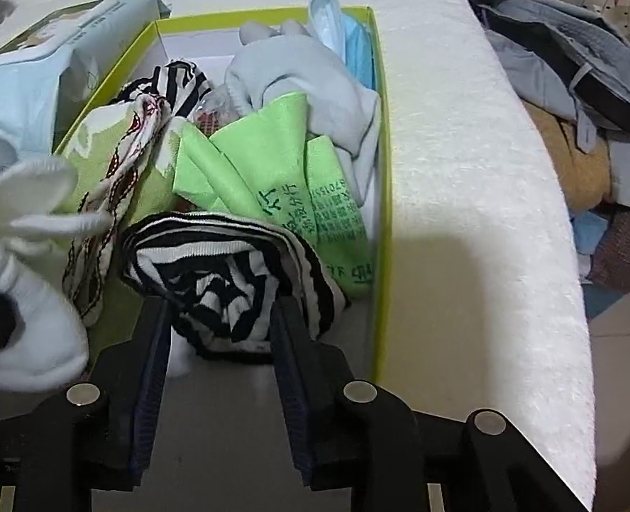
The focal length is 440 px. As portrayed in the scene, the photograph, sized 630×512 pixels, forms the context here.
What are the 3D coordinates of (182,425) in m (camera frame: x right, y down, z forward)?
(-0.043, 0.061, 0.140)

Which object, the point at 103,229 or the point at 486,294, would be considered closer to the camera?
the point at 103,229

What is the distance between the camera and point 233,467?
132 millimetres

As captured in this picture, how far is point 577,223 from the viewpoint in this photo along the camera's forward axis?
54.8cm

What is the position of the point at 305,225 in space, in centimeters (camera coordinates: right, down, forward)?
(-0.3, -1.0, 14.8)

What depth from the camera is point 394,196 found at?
19.6 cm

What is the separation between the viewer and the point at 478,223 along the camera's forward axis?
0.605ft

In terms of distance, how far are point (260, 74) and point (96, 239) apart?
0.305 ft

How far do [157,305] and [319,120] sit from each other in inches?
3.62

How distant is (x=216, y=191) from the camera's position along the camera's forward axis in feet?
0.483

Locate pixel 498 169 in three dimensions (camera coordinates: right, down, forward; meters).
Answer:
(0.093, -0.039, 0.202)

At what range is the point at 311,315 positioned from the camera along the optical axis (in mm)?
139

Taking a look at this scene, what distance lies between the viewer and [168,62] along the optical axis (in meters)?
0.275

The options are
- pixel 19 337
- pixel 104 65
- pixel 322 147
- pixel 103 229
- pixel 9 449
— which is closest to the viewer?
pixel 9 449

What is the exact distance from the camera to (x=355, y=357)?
15.0cm

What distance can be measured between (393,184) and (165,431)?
0.469 feet

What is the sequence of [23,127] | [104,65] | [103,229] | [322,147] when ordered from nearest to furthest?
[103,229], [322,147], [23,127], [104,65]

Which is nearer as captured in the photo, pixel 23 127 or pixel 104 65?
pixel 23 127

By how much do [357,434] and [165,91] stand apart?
7.46 inches

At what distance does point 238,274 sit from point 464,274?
0.093 meters

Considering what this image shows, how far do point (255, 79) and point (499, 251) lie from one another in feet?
0.411

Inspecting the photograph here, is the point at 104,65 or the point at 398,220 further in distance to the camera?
the point at 104,65

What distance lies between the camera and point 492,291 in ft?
0.544
